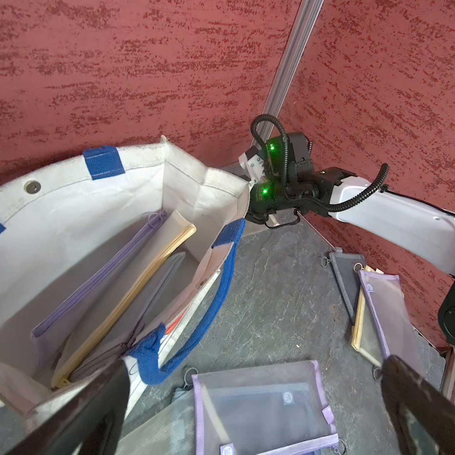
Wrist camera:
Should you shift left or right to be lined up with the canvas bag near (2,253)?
left
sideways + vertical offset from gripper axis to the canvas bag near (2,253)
0.255 m to the left, 0.051 m down
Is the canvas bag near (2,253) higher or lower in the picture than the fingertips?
higher
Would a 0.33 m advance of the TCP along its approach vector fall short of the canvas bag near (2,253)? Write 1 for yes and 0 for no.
0
